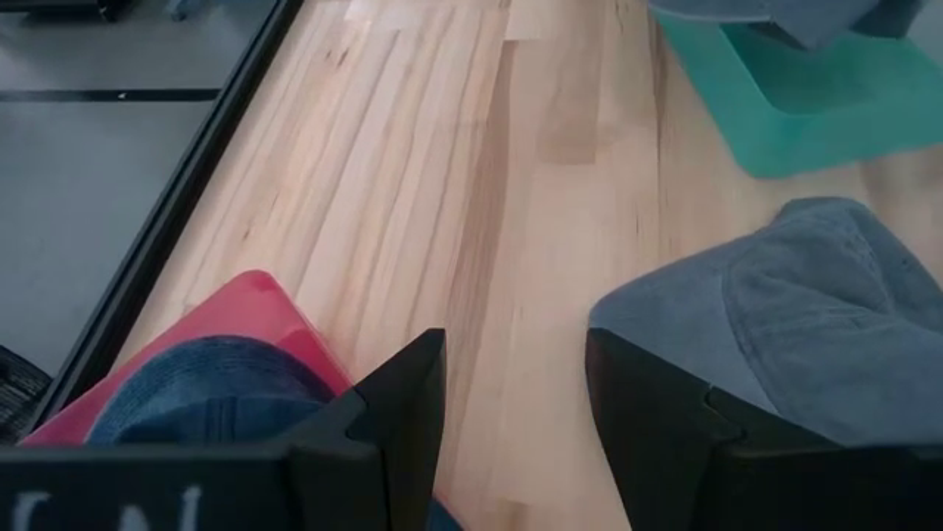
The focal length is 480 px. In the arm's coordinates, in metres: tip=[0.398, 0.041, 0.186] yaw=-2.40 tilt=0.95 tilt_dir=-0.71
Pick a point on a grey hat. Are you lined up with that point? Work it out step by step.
Grey hat: pixel (825, 323)
Where the gripper would land if it went straight down: (553, 491)
Offset right in the image ≈ 0.143 m
Offset up in the image ≈ 0.063 m
Image right, in the arm's axes = (cos(yaw), sin(yaw)) = (cos(-2.40), sin(-2.40)) = (-0.737, -0.675)
Image up, in the arm's axes = (-sin(yaw), cos(yaw)) = (0.675, -0.737)
Move = offset right * image right + offset up * image up = 0.143 * (-0.737, -0.675) + 0.063 * (0.675, -0.737) = (-0.063, -0.143) m
Goal = tip + move = (0.398, 0.041) + (-0.063, -0.143) = (0.335, -0.102) m
Distance to move = sqrt((-0.063)^2 + (-0.143)^2) = 0.156 m
Lined up (within 0.02 m)? 0.156 >= 0.02, so no
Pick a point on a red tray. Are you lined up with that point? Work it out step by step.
Red tray: pixel (251, 303)
Where the gripper would land if it went straight down: (553, 491)
Offset right in the image ≈ -0.167 m
Offset up in the image ≈ 0.097 m
Image right, in the arm's axes = (cos(yaw), sin(yaw)) = (cos(-2.40), sin(-2.40)) = (-0.737, -0.675)
Image up, in the arm's axes = (-sin(yaw), cos(yaw)) = (0.675, -0.737)
Move = offset right * image right + offset up * image up = -0.167 * (-0.737, -0.675) + 0.097 * (0.675, -0.737) = (0.189, 0.041) m
Goal = tip + move = (0.398, 0.041) + (0.189, 0.041) = (0.587, 0.082) m
Distance to move = sqrt(0.189^2 + 0.041^2) = 0.193 m
Lined up (within 0.02 m)? 0.193 >= 0.02, so no
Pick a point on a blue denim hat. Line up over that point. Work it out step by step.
Blue denim hat: pixel (207, 382)
Where the gripper would land if it went straight down: (553, 491)
Offset right in the image ≈ -0.167 m
Offset up in the image ≈ 0.042 m
Image right, in the arm's axes = (cos(yaw), sin(yaw)) = (cos(-2.40), sin(-2.40)) = (-0.737, -0.675)
Image up, in the arm's axes = (-sin(yaw), cos(yaw)) = (0.675, -0.737)
Move = offset right * image right + offset up * image up = -0.167 * (-0.737, -0.675) + 0.042 * (0.675, -0.737) = (0.151, 0.082) m
Goal = tip + move = (0.398, 0.041) + (0.151, 0.082) = (0.549, 0.123) m
Distance to move = sqrt(0.151^2 + 0.082^2) = 0.172 m
Lined up before the move (within 0.02 m)? 0.172 >= 0.02, so no
